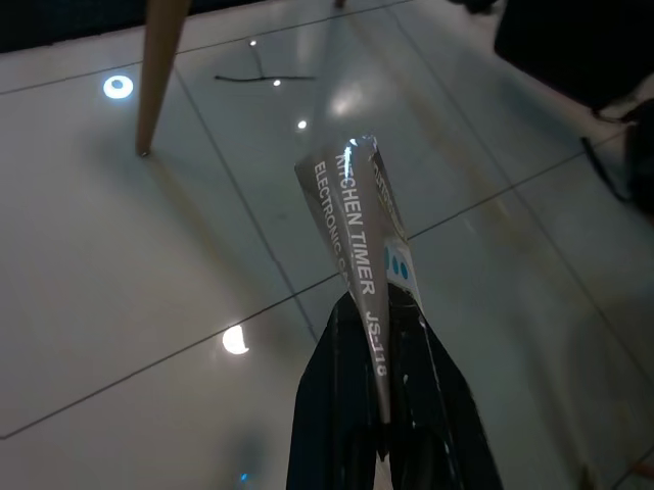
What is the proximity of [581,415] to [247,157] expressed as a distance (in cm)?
89.8

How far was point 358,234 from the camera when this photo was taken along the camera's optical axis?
3.43 inches

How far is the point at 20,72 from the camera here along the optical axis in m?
0.830

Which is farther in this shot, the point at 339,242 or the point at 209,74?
the point at 209,74

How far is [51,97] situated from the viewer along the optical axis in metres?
0.828

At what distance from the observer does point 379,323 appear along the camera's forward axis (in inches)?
3.17

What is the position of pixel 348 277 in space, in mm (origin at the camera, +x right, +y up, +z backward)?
(4, -7, -87)

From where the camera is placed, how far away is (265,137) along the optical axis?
0.899 m

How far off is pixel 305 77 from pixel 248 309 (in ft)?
1.875

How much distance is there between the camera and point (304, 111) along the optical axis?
0.953 metres

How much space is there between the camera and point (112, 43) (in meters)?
0.889

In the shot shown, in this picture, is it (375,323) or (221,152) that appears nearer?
(375,323)

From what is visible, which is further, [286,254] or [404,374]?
[286,254]

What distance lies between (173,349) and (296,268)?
26.7 centimetres

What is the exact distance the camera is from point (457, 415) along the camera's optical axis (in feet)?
0.223

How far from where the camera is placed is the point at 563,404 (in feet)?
2.872

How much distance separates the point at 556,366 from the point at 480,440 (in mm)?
988

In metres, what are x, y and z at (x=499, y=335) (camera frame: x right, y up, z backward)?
(0.353, -0.192, -0.877)

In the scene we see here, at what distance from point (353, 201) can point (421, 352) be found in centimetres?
3.4

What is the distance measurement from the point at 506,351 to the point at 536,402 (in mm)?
118

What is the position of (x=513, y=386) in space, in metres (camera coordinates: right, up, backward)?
(0.371, -0.290, -0.847)
